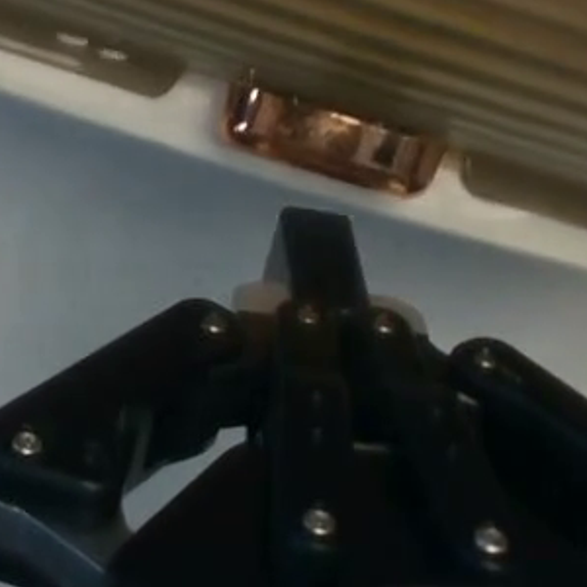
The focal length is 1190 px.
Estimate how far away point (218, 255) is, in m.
0.388
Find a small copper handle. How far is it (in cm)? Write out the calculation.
Pixel: (331, 139)
Opposite edges: (321, 175), (340, 112)
Span in pixels = √((340 − 321)² + (175 − 112)²) = 66 px
Real span ≈ 1.3 cm
Depth = focal length × real span / span in pixels = 1190 × 1.3 / 66 = 23.4 cm
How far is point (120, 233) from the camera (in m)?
0.385
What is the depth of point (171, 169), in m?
0.379
